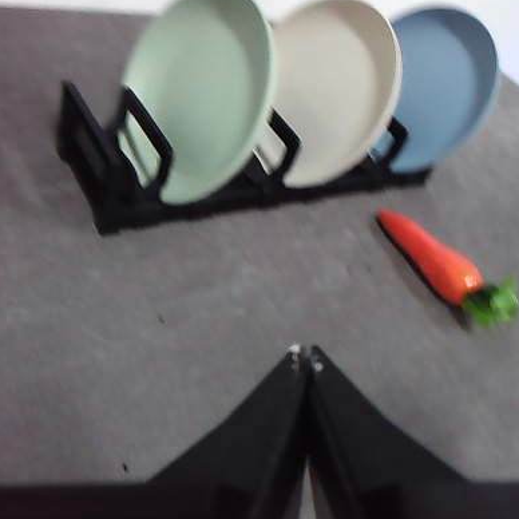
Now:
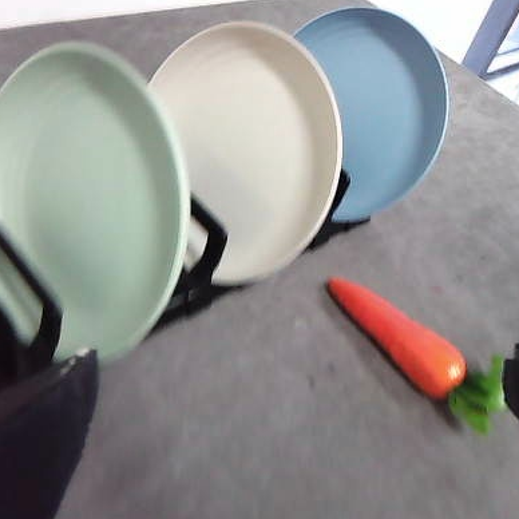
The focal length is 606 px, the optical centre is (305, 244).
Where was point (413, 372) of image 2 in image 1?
[436, 278]
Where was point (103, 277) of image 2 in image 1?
[205, 147]
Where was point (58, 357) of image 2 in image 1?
[163, 197]
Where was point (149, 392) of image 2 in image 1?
[223, 243]
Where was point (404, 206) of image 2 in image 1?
[458, 181]
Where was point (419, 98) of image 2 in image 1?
[476, 76]
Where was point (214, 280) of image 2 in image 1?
[284, 181]
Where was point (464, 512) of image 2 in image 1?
[459, 380]
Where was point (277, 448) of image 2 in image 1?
[313, 300]
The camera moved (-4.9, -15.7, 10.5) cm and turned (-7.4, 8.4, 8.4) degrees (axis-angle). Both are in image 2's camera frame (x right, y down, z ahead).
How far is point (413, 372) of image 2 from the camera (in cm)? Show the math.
In image 1: (436, 278)
Lens distortion: small
Corrected for the turn = (436, 278) rotated by (7.4, -8.4, -8.4) degrees = (343, 187)
Disparity in y = 187 - 372 = -185 px
Pixels from centre = 187 - 244 = -57 px
Depth = (focal length · move down - pixels from centre · move ahead) / disparity = (606 · (-15.7) - (-57) · 10.5) / (-185) = (-9514.2 - (-598.5)) / (-185) = -8915.7 / (-185) = 48.2 cm
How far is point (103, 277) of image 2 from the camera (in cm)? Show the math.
In image 1: (205, 147)
Lens distortion: small
Corrected for the turn = (205, 147) rotated by (7.4, -8.4, -8.4) degrees = (86, 83)
Disparity in y = 83 - 277 = -194 px
Pixels from centre = 83 - 244 = -161 px
Depth = (focal length · move down - pixels from centre · move ahead) / disparity = (606 · (-15.7) - (-161) · 10.5) / (-194) = (-9514.2 - (-1690.5)) / (-194) = -7823.7 / (-194) = 40.3 cm
